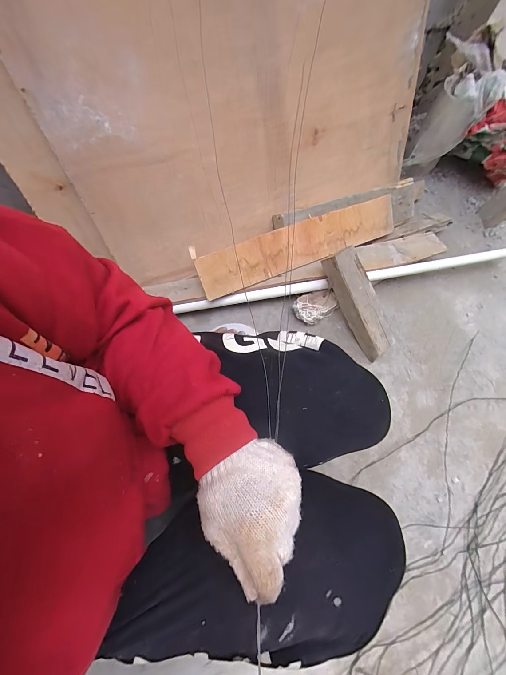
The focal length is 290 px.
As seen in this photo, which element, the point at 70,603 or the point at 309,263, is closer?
the point at 70,603

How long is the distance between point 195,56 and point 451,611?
999 millimetres

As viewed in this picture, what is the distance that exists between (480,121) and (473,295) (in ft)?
1.230

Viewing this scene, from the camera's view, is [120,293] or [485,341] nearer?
[120,293]

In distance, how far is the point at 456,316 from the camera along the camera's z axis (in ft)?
2.194

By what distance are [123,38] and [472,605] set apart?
104.4cm

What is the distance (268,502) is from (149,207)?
0.519 m

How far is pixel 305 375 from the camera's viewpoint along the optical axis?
319mm

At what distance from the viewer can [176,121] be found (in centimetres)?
48.2

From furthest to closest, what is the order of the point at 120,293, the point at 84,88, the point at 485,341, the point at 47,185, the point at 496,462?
1. the point at 485,341
2. the point at 496,462
3. the point at 47,185
4. the point at 84,88
5. the point at 120,293

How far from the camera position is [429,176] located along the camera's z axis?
777mm

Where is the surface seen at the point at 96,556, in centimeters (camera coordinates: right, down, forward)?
(-11.3, 15.7, 20.8)

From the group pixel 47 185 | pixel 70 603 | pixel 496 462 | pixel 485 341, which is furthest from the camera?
pixel 485 341

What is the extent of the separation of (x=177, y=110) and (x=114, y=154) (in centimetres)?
12.6

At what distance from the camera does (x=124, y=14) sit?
389 millimetres

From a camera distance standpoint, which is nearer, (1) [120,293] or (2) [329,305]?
(1) [120,293]

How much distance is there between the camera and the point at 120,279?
0.293 meters

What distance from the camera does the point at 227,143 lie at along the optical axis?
534 mm

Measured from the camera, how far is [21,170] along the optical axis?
0.445m

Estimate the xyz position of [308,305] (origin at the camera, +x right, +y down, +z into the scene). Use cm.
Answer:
(11.9, -6.9, 62.1)

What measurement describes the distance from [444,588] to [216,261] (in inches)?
28.26

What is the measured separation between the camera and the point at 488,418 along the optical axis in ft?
1.967

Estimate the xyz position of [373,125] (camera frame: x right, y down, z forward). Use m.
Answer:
(0.251, -0.441, 0.601)
